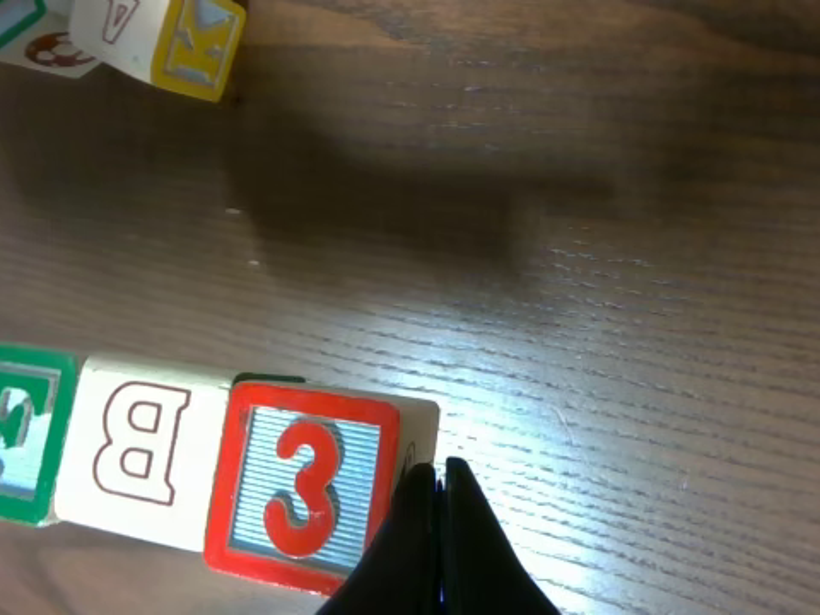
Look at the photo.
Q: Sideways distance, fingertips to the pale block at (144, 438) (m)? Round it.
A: 0.05 metres left
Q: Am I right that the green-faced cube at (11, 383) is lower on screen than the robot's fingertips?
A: no
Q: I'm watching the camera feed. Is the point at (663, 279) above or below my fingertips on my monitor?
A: above
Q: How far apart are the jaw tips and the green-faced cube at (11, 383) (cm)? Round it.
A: 8 centimetres
